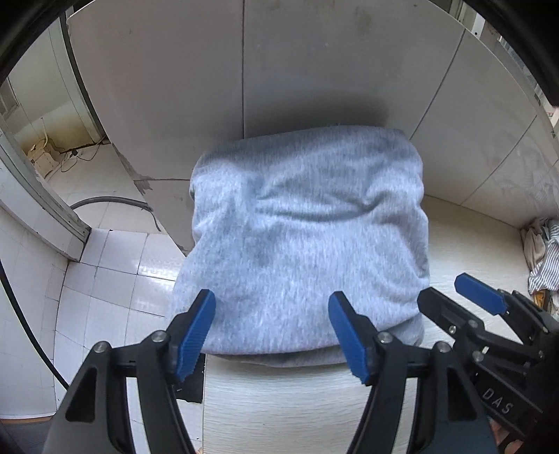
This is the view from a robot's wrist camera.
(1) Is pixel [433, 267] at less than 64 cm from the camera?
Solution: yep
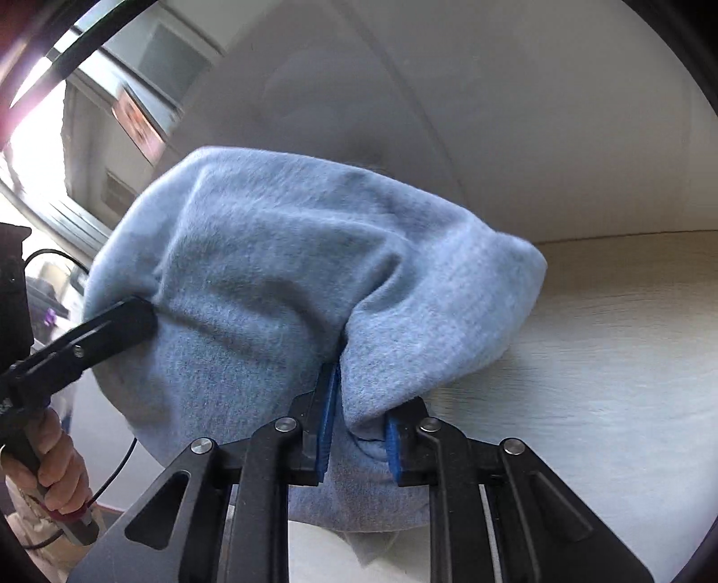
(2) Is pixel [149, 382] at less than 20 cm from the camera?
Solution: yep
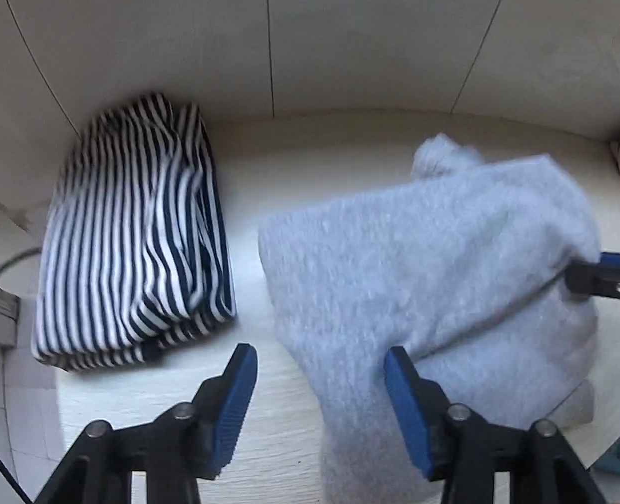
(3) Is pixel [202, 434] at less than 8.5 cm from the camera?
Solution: yep
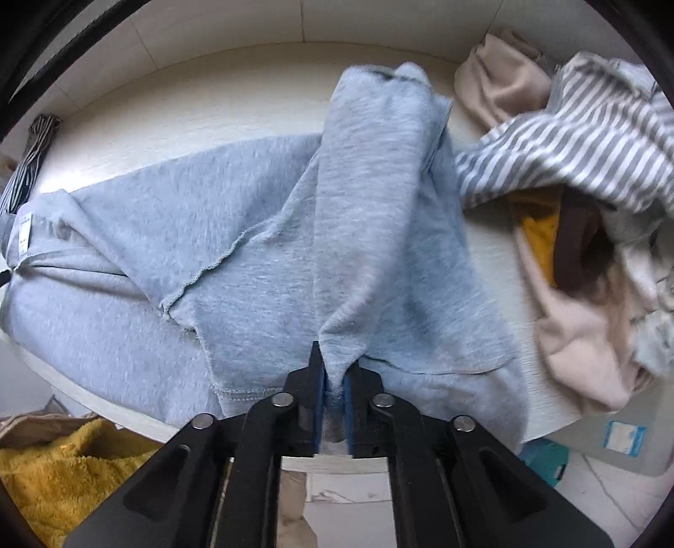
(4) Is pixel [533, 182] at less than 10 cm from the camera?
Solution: nope
